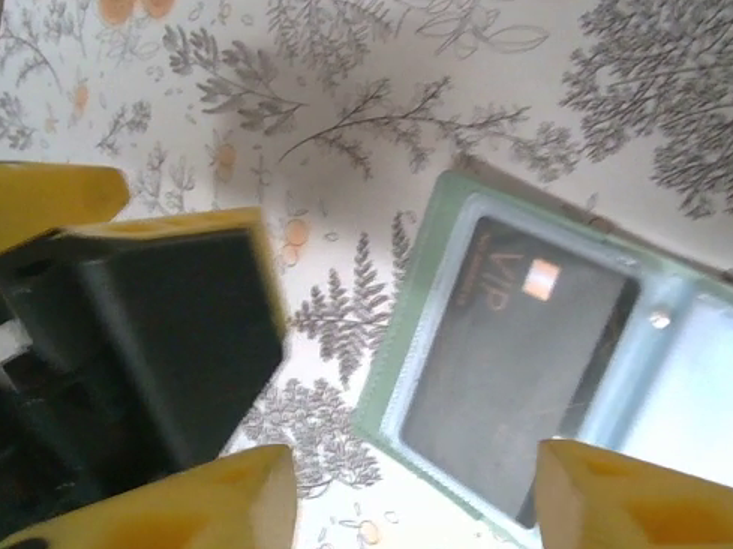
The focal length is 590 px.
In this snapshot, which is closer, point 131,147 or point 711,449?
point 711,449

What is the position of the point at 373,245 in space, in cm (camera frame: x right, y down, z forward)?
(0.3, -1.1, 22.4)

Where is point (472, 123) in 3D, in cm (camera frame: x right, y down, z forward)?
(3.6, -5.1, 19.5)

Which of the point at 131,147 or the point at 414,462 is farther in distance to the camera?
the point at 131,147

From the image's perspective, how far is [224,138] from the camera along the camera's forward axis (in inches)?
10.83

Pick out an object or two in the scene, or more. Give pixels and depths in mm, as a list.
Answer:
- wallet (417, 290): 212 mm

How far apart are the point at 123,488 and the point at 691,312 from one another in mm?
148

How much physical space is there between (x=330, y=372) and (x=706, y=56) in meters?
0.171

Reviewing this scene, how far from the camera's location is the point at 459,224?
19.9 cm

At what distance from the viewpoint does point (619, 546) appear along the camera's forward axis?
0.063m

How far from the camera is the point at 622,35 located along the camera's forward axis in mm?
164

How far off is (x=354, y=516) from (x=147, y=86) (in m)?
0.236

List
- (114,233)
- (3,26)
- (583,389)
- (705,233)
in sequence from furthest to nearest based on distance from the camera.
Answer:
(3,26), (583,389), (705,233), (114,233)

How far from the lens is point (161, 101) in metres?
0.304

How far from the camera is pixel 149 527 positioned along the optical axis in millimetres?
75

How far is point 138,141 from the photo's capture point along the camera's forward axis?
1.042ft

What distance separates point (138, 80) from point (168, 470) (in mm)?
245

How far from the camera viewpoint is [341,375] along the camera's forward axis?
23.6 centimetres
